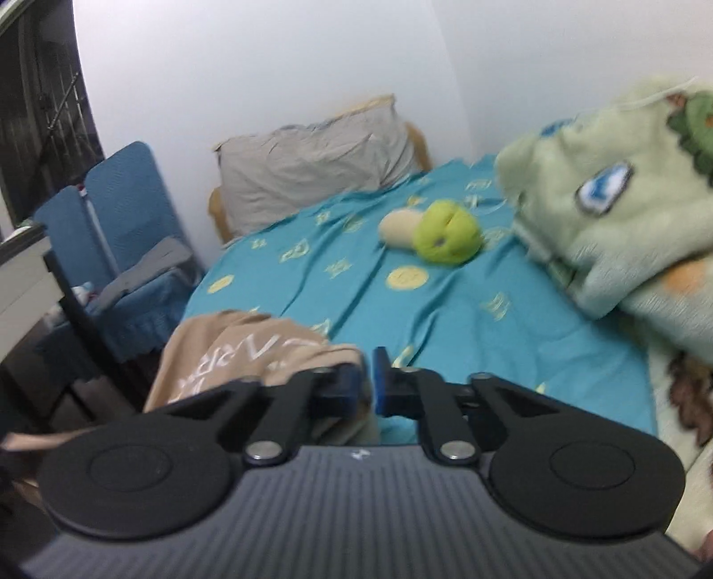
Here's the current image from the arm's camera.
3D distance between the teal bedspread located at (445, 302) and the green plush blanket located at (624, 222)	27 cm
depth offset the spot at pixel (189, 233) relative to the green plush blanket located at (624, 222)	105 cm
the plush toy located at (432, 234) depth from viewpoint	54 cm
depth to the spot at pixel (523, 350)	34 cm
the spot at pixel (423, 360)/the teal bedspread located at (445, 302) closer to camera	The spot at pixel (423, 360)
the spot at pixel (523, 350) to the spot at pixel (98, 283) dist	161 cm
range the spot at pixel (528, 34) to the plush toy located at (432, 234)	76 cm
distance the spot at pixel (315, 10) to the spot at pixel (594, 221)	130 cm
